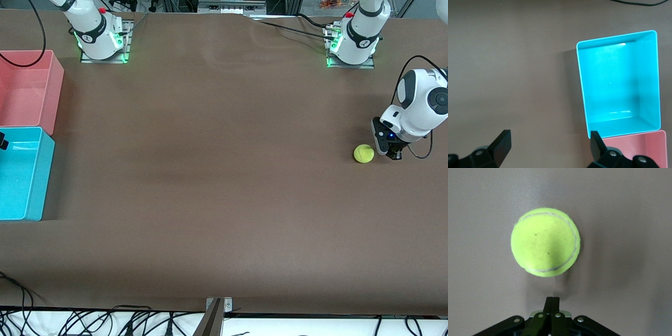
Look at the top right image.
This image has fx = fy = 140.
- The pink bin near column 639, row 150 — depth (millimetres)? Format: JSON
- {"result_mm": 563}
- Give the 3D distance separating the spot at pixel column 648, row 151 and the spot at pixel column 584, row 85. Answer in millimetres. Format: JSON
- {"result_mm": 379}
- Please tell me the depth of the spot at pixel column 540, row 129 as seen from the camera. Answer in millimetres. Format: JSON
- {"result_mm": 556}
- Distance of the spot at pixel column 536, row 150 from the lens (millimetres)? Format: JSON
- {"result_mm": 569}
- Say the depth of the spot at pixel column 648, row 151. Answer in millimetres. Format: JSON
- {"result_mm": 553}
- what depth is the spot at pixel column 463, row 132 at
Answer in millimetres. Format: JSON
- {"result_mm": 559}
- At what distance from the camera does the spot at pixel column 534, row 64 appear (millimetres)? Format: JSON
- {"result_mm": 518}
